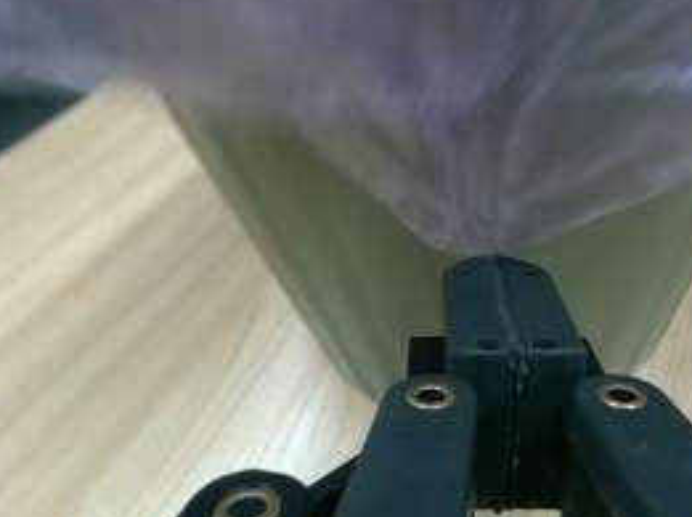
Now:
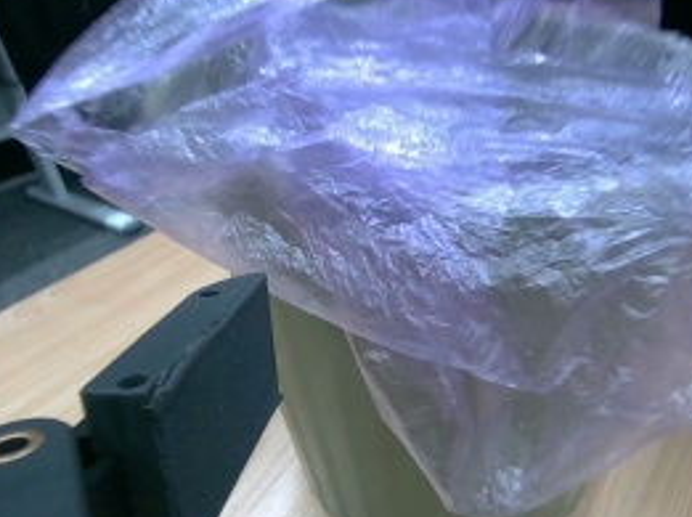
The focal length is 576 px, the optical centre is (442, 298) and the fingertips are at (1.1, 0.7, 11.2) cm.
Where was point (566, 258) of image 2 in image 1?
out of view
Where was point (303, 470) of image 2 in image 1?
[310, 333]
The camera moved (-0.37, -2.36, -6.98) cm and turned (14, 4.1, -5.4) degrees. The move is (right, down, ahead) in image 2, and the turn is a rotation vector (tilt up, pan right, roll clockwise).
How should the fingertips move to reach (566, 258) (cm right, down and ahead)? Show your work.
In image 1: out of view, so can't triangulate
Depth by eye ≈ 14.2 cm
Right of the camera = (x - centre x) * depth / focal length = (566 - 442) * 14.2 / 576 = 3.1 cm
Down from the camera = (y - centre y) * depth / focal length = (258 - 298) * 14.2 / 576 = -1.0 cm
Offset = (right, down, depth) - fingertips = (3.1, -1.0, 14.2) - (1.1, 0.7, 11.2) = (2.0, -1.7, 3.0) cm
Between the fingers? no
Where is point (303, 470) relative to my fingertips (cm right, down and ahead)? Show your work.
In image 1: (310, 333)
Lens distortion: small
Corrected for the turn = (310, 333) rotated by (-14, -4.1, 5.4) degrees = (249, 466)
Parallax in x = 249 - 303 = -54 px
Pixels from centre = 249 - 442 = -193 px
Depth = (focal length * move right - pixels from centre * move ahead) / parallax = (576 * (-0.37) - (-193) * (-6.98)) / (-54) = (-213.12 - 1347.14) / (-54) = -1560.26 / (-54) = 28.9 cm
Right of the camera = (x - centre x) * depth / focal length = (303 - 442) * 28.9 / 576 = -7.0 cm
Down from the camera = (y - centre y) * depth / focal length = (470 - 298) * 28.9 / 576 = 8.6 cm
Offset = (right, down, depth) - fingertips = (-7.0, 8.6, 28.9) - (1.1, 0.7, 11.2) = (-8.1, 7.9, 17.7) cm
Between the fingers? no
